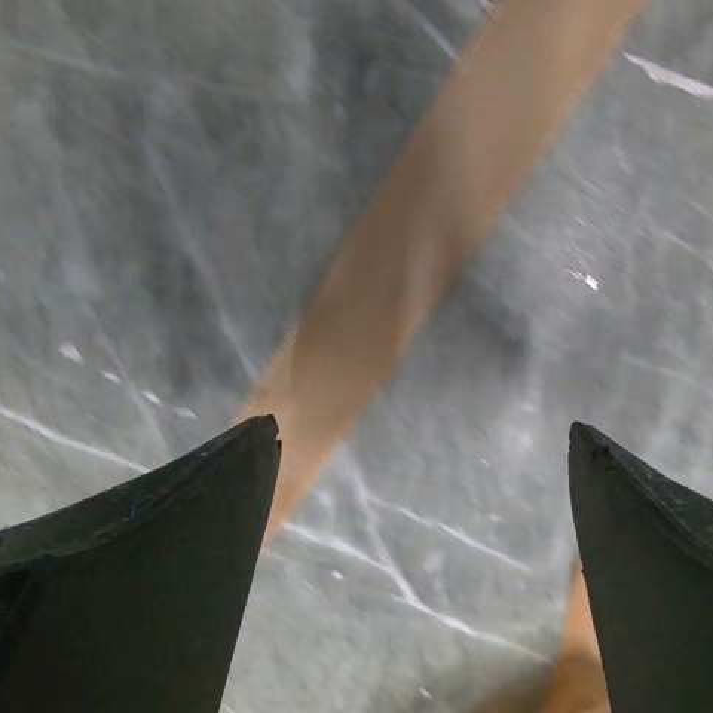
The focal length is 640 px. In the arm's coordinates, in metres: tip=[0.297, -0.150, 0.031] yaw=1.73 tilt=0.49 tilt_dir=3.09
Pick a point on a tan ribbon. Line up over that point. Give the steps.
Tan ribbon: pixel (526, 70)
Where the gripper would land: (416, 396)
Error right in the picture: about 0.024 m
Error up in the picture: about 0.078 m
Picture right, in the arm's axes = (cos(yaw), sin(yaw)) = (cos(1.73), sin(1.73)) = (-0.159, 0.987)
Picture up, in the arm's axes = (-sin(yaw), cos(yaw)) = (-0.987, -0.159)
Move = error right * picture right + error up * picture up = 0.024 * (-0.159, 0.987) + 0.078 * (-0.987, -0.159) = (-0.081, 0.011) m
Target = tip + move = (0.297, -0.150) + (-0.081, 0.011) = (0.216, -0.139) m
Distance to move = sqrt((-0.081)^2 + 0.011^2) = 0.082 m
Lined up before the move (within 0.02 m)? 0.082 >= 0.02, so no
